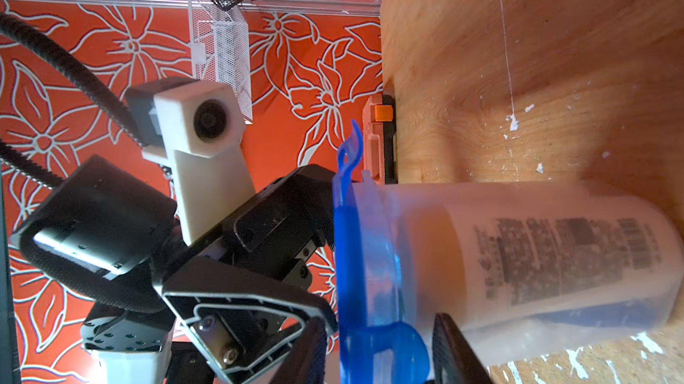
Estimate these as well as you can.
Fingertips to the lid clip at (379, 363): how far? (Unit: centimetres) Distance is 0.9 centimetres.
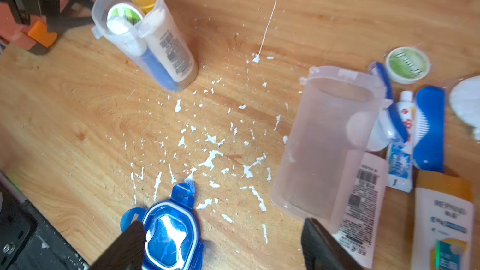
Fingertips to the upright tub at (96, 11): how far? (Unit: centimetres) Distance is 25.0 centimetres.
